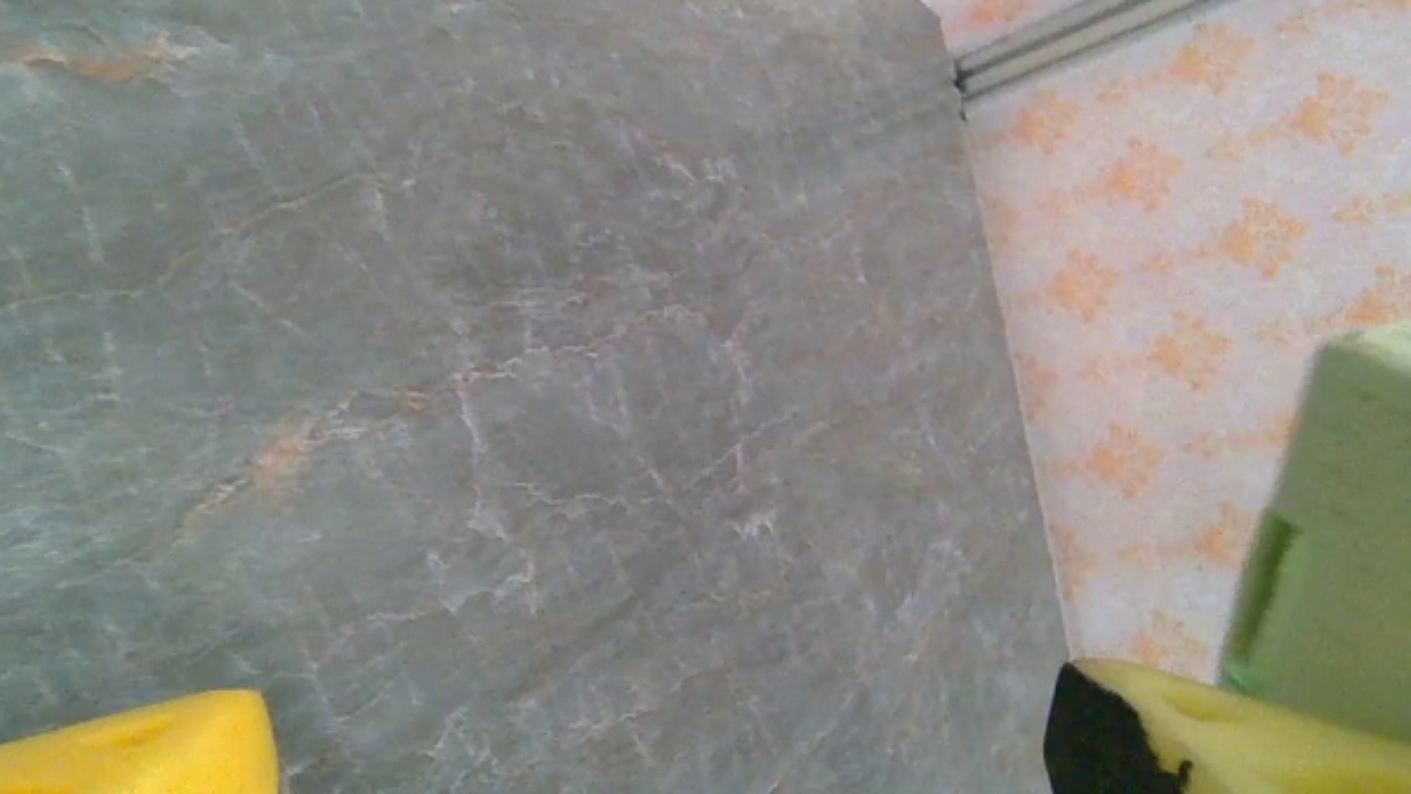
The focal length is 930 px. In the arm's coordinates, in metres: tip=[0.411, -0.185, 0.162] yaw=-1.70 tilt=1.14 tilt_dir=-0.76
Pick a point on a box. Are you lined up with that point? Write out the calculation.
Box: at (1339, 510)
Where the gripper would land if lowered straight down: (76, 725)
Error right in the image ~ 0.020 m
Error up in the image ~ 0.015 m
Image right, in the arm's axes = (cos(yaw), sin(yaw)) = (cos(-1.70), sin(-1.70)) = (-0.129, -0.992)
Image up, in the arm's axes = (-sin(yaw), cos(yaw)) = (0.992, -0.129)
Move = error right * image right + error up * image up = 0.020 * (-0.129, -0.992) + 0.015 * (0.992, -0.129) = (0.012, -0.022) m
New position = tip + move = (0.411, -0.185) + (0.012, -0.022) = (0.423, -0.207) m
Length of the move = sqrt(0.012**2 + (-0.022)**2) = 0.025 m
Lined up (within 0.02 m)? 0.025 >= 0.02, so no
